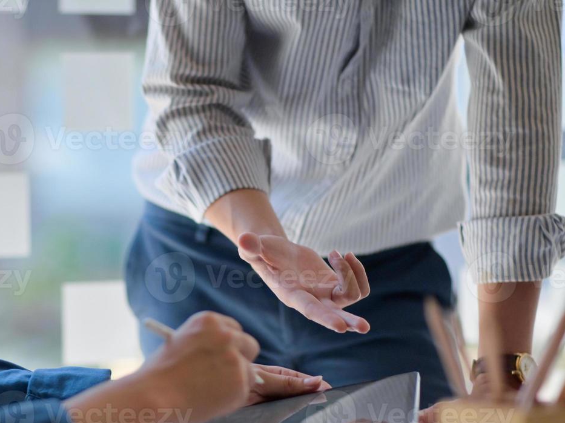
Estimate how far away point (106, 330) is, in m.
2.48
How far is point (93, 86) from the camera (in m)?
2.47
